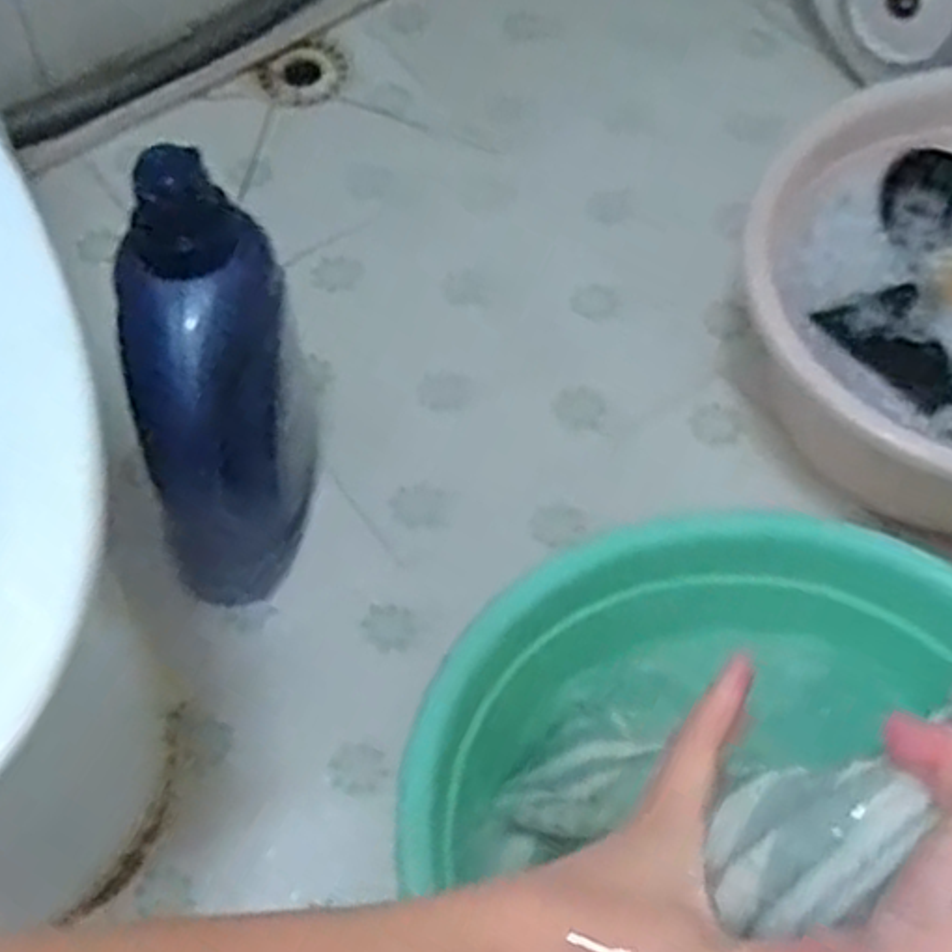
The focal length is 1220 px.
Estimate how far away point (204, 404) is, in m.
0.756
